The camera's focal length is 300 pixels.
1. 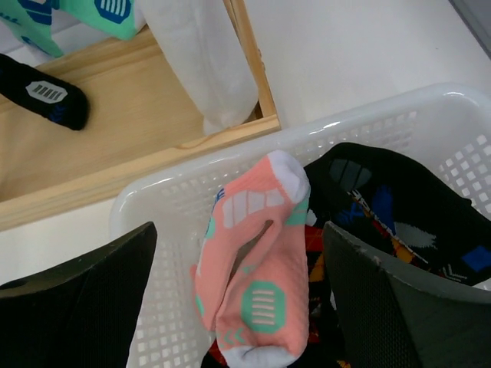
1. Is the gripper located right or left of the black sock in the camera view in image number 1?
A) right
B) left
A)
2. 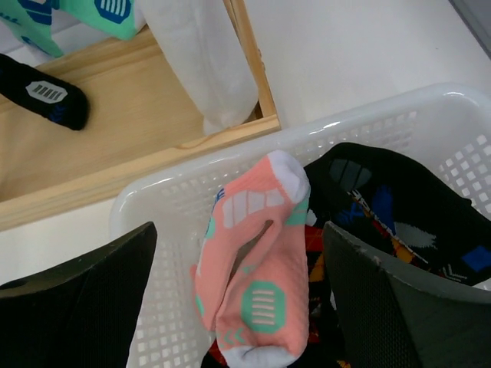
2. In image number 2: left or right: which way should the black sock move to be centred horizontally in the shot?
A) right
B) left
A)
